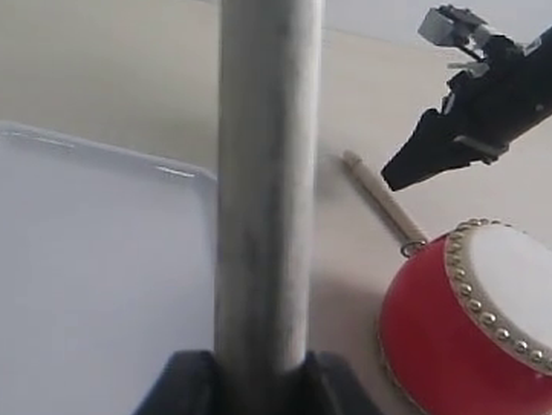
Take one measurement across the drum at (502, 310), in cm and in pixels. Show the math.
True size ≈ 14.2 cm
Edges: (427, 414), (546, 250)
Size in pixels = √((546 − 427)² + (414 − 250)²) = 203 px
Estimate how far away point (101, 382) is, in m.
0.433
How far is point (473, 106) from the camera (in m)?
0.591
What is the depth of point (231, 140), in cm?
9.8
